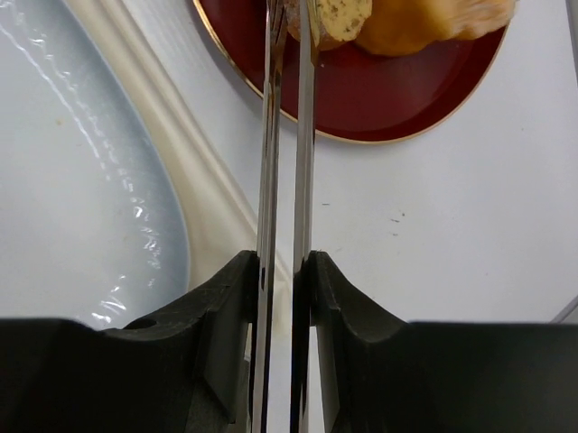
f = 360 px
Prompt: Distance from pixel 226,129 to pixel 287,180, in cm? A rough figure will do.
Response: I get 6 centimeters.

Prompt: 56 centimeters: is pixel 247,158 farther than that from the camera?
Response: no

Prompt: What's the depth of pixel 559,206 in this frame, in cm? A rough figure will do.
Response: Looks like 45 centimeters.

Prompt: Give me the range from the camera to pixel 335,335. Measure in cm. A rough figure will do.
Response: About 6 centimeters from the camera.

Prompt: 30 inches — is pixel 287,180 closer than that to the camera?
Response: yes

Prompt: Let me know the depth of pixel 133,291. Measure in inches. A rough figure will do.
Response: Roughly 10 inches.

